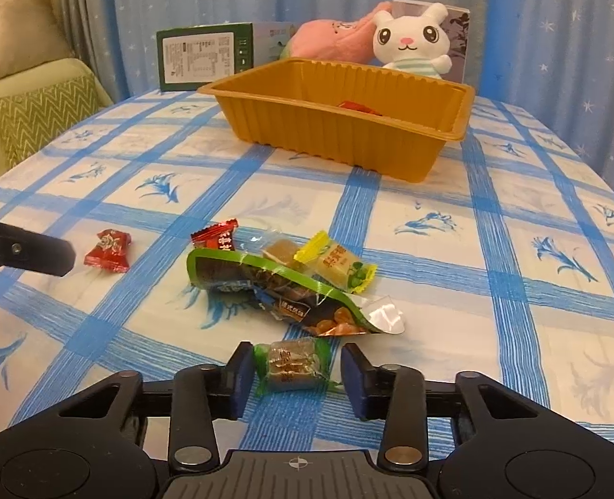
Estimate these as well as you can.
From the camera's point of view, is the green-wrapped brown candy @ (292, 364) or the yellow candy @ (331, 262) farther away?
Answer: yellow candy
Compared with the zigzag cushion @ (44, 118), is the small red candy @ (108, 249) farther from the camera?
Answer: No.
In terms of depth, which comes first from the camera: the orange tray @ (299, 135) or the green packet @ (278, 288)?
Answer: green packet
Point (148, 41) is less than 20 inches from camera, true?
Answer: No.
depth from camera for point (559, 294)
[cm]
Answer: 20.7
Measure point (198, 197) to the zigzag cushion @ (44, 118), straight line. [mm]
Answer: 1090
